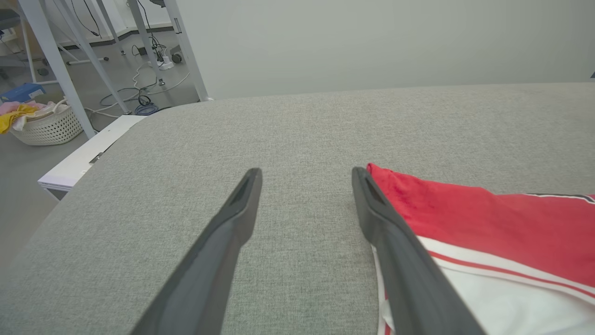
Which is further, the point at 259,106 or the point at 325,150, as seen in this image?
the point at 259,106

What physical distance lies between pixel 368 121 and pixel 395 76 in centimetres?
40.2

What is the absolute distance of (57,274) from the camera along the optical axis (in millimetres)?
191

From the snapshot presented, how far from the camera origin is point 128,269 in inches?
7.40

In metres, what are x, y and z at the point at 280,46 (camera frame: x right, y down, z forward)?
(-0.042, -0.295, 0.584)

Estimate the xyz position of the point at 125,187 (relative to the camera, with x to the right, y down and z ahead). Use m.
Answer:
(-0.202, 0.032, 0.264)

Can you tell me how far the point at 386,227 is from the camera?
0.072 meters

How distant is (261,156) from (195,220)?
0.332 feet

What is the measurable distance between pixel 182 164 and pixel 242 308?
18.8 cm

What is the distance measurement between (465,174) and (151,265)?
307 millimetres

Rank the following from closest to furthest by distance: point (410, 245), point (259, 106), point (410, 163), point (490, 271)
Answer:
point (410, 245)
point (490, 271)
point (410, 163)
point (259, 106)

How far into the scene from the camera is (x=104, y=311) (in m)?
0.166

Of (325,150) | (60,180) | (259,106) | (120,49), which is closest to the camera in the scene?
(325,150)

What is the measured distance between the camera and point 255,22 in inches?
21.54

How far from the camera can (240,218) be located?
0.261 ft

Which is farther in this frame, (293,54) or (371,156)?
(293,54)

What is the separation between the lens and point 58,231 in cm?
23.0

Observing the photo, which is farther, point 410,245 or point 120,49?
point 120,49

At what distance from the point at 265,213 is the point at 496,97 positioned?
40.3cm

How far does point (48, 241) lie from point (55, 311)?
9.2cm

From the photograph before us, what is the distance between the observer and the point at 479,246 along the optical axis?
165mm

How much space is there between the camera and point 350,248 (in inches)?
7.30

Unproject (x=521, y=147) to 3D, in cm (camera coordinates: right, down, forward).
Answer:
(26.0, -1.5, 25.1)
